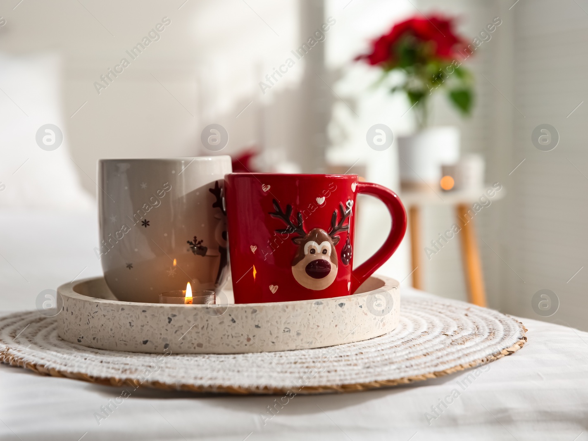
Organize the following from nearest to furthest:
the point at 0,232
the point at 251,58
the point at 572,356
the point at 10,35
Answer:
the point at 572,356 → the point at 0,232 → the point at 10,35 → the point at 251,58

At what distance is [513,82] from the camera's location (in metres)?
2.60

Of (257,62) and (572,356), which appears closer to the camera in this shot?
(572,356)

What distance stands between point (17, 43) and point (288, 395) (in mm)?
2064

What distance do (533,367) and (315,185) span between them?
0.77 ft

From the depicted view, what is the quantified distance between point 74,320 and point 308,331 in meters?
0.20

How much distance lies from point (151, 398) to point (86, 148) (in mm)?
1919

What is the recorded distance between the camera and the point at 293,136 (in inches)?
96.6

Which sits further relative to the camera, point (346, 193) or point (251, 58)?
point (251, 58)

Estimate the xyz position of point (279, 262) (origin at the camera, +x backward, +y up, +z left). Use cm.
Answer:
(-50, -4, 1)

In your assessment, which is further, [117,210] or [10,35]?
[10,35]

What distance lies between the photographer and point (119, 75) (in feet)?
7.02

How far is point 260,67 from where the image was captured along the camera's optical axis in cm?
236

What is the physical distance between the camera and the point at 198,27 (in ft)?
7.39

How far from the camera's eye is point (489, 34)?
2611 mm

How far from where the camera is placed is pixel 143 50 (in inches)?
85.7

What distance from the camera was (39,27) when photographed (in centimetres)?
202

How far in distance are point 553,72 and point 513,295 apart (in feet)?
3.48

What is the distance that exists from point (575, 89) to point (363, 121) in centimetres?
88

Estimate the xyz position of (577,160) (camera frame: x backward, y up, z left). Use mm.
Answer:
(-2258, 248, -1171)

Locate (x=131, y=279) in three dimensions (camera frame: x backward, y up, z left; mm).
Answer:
(-547, -59, 162)

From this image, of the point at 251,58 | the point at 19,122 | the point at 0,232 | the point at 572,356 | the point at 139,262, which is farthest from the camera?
the point at 251,58

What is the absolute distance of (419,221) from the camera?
2212 mm
